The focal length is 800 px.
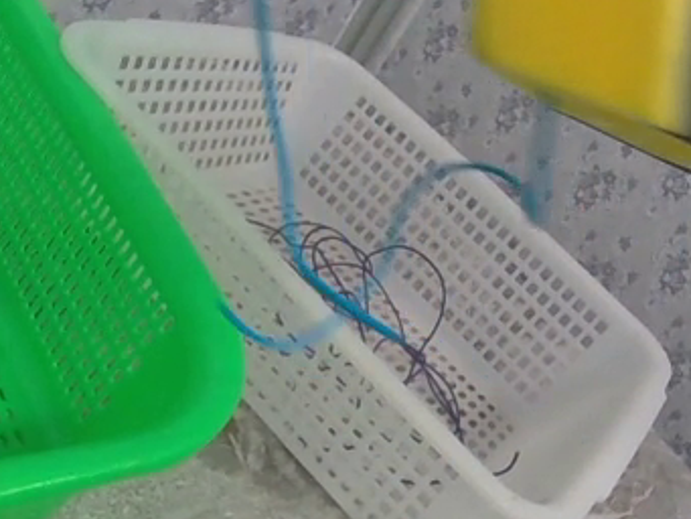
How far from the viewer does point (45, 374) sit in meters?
0.36

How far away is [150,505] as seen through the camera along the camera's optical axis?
35.6cm

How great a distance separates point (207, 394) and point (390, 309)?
0.29 metres

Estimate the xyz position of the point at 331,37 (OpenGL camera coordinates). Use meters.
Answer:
(-0.014, 0.240, -0.873)

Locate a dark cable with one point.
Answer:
(365, 278)

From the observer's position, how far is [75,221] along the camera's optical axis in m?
0.37

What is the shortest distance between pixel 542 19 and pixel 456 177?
17.38 inches

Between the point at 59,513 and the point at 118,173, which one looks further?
the point at 118,173

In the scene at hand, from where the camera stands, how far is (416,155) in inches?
23.12

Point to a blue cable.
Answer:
(278, 136)

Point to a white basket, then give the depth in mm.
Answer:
(550,299), 547 mm

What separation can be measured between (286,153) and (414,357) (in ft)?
0.64

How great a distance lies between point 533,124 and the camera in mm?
783

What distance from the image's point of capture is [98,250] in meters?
0.35

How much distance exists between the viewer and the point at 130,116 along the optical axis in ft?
1.25

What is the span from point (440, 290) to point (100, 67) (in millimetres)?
277

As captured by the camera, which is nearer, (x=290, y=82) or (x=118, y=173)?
(x=118, y=173)

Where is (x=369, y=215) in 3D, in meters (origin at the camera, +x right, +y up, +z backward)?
(0.019, 0.033, -0.602)

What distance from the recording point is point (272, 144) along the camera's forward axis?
1.987ft

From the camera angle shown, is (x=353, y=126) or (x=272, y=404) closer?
(x=272, y=404)
